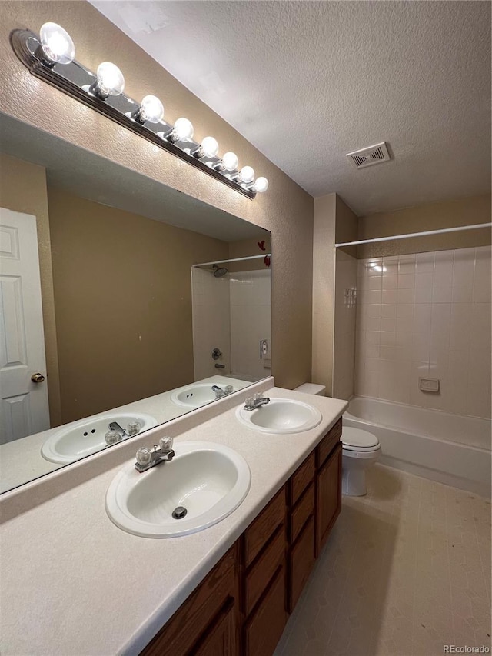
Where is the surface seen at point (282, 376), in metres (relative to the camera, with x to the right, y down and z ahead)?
(0.27, 0.36, 2.01)

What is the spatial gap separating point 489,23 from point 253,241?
3.93 feet

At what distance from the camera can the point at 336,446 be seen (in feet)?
5.00

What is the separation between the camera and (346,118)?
140 centimetres

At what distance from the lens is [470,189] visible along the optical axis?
87.9 inches

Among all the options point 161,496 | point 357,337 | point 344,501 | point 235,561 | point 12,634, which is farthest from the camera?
point 357,337

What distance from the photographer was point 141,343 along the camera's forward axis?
1126 millimetres

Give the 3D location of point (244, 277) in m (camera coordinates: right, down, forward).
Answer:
(-0.01, -0.31, 1.65)

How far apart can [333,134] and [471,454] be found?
2.39 metres

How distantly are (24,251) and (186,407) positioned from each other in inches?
33.1

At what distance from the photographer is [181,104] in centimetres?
119

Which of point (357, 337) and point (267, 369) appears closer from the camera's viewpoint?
point (267, 369)

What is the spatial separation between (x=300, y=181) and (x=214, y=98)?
3.13ft

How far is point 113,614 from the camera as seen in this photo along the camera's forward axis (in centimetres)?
49

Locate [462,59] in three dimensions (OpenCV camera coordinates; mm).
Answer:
(851, -1055, 1071)

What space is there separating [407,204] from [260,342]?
80.4 inches

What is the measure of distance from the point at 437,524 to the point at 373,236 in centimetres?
246

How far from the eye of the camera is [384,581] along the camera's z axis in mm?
1400

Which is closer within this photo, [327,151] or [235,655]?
[235,655]

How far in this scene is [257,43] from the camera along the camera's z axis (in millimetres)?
1013

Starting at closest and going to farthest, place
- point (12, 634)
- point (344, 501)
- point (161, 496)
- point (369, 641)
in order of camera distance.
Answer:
point (12, 634), point (161, 496), point (369, 641), point (344, 501)

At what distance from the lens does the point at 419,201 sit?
8.14 ft
